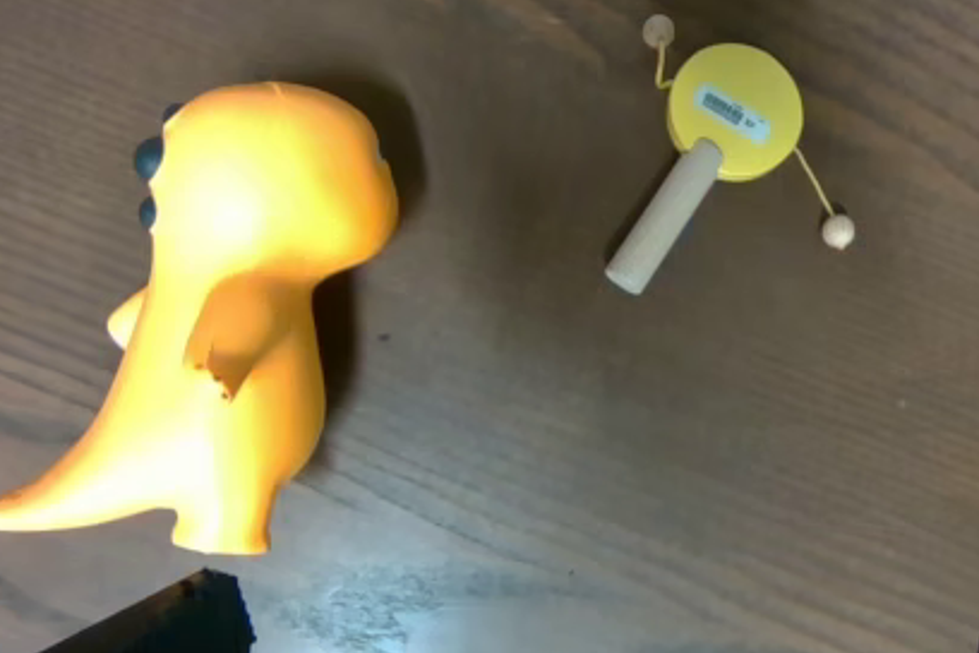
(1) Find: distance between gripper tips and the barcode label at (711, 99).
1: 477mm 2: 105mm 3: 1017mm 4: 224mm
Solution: 4
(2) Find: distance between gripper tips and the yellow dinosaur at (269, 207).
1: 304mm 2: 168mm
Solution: 2
